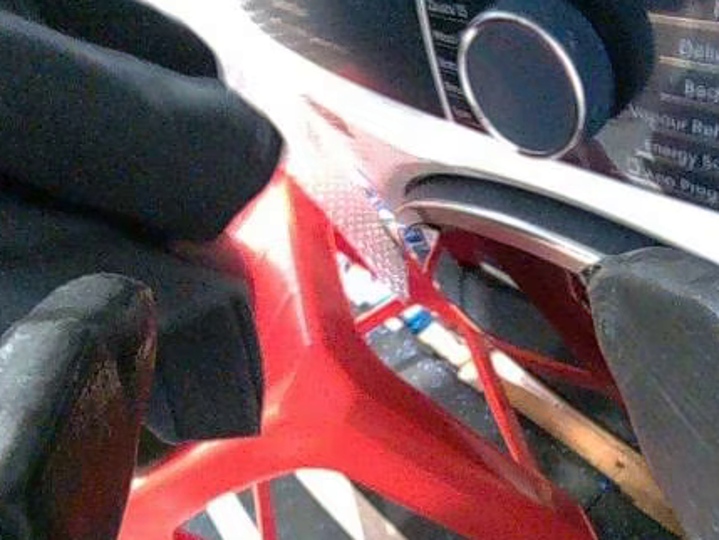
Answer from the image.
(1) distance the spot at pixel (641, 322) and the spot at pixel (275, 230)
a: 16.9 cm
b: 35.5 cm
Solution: b
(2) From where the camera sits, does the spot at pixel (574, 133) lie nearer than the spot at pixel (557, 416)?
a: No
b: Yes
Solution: b
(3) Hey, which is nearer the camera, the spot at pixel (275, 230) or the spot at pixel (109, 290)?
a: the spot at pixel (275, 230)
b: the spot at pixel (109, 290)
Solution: b
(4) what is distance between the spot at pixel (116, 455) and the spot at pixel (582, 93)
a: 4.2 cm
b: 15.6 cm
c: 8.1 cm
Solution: b
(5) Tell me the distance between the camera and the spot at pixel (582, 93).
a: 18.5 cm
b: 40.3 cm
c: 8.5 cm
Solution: a
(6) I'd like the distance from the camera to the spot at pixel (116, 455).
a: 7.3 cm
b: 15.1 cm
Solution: a
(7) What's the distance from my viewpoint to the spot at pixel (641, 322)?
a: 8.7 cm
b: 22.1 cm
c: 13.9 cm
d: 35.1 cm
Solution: a
